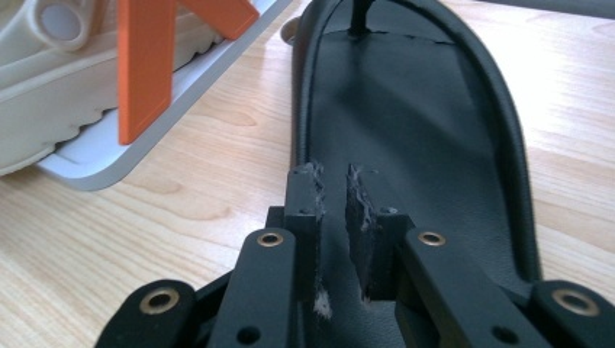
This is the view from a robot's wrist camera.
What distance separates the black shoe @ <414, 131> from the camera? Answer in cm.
16.5 cm
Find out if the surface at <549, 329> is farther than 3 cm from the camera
Yes
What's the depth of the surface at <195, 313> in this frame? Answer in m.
0.057 m
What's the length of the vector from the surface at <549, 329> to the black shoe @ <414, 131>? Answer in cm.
12.4 cm
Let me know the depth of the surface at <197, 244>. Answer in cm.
15.1 cm
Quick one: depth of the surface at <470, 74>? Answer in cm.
18.6 cm
